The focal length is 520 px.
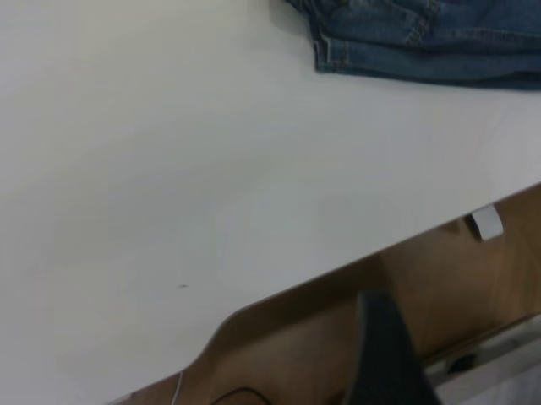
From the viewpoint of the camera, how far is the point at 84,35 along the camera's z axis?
0.48 m

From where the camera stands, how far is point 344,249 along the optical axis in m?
0.41

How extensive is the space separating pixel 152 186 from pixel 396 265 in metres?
0.82

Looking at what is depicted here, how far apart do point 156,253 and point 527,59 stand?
1.179 feet

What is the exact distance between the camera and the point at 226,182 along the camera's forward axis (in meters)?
0.44

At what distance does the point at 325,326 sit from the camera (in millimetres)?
1112

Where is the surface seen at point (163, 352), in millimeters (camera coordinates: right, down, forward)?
(-83, 107, 384)

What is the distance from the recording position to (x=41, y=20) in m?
0.49

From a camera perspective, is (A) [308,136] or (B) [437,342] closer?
(A) [308,136]

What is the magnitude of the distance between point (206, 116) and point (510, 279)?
917 millimetres

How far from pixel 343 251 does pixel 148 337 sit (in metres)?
0.16

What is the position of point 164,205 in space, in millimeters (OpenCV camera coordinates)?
(-93, -2, 427)

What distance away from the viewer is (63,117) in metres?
0.46

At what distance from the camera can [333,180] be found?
0.44 metres

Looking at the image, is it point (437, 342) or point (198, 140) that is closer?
point (198, 140)

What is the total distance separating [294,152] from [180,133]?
0.10 metres

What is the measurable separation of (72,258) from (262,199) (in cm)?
15.8

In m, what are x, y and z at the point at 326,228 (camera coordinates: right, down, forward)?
(0.041, 0.016, 0.422)

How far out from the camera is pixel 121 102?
463 mm

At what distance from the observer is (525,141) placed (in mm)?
446
